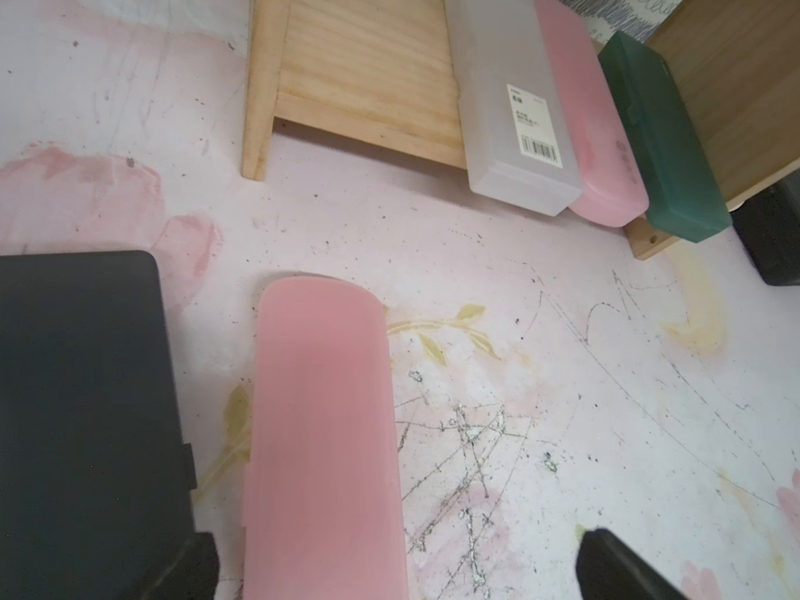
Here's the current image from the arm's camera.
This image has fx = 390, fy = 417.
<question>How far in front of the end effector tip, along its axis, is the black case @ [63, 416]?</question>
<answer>approximately 6 cm</answer>
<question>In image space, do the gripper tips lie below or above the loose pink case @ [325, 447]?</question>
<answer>below</answer>
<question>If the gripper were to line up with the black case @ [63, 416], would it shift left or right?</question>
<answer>left</answer>
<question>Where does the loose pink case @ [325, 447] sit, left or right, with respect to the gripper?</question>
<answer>left</answer>
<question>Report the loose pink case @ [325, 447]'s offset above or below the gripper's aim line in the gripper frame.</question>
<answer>5 cm down</answer>
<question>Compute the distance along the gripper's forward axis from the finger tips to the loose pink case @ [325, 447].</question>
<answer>approximately 9 cm</answer>
